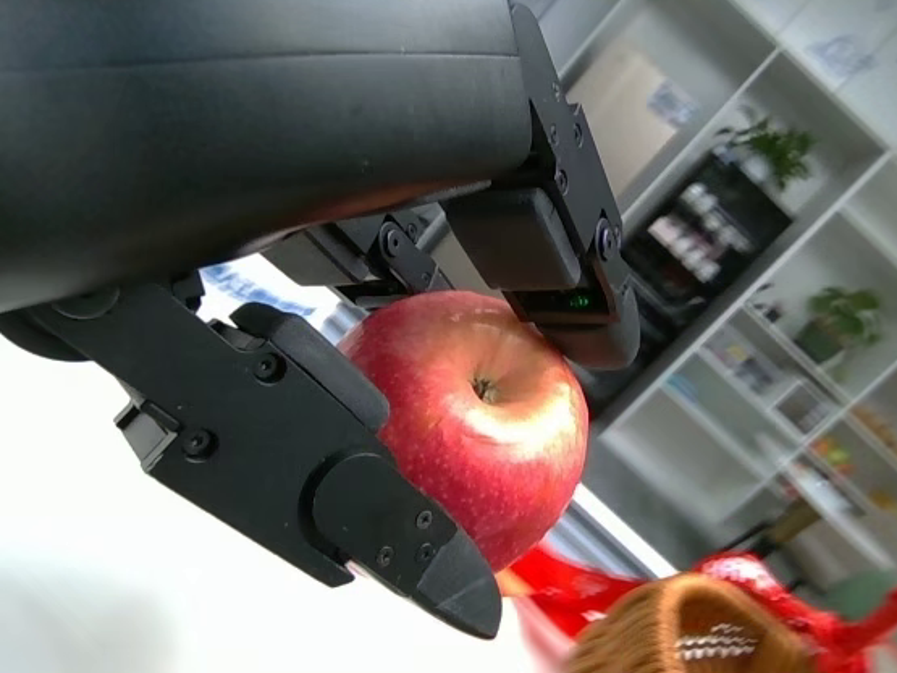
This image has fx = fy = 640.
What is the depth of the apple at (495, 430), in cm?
15.0
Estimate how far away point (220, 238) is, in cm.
6.6
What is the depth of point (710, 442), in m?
3.732
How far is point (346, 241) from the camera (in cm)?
15.7
